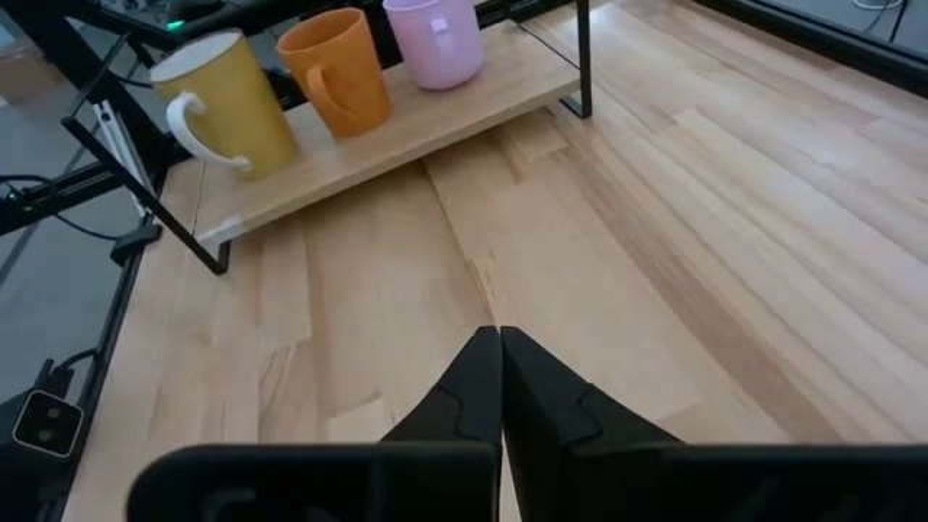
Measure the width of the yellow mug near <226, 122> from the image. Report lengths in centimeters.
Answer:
About 9.8 centimeters.
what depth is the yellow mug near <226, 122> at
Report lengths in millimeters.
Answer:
About 427 millimeters.
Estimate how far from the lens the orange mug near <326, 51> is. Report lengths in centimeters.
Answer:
About 41.1 centimeters.
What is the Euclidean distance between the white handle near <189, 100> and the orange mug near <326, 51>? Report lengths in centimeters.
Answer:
About 12.4 centimeters.
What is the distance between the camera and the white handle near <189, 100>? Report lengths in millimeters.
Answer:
About 398 millimeters.
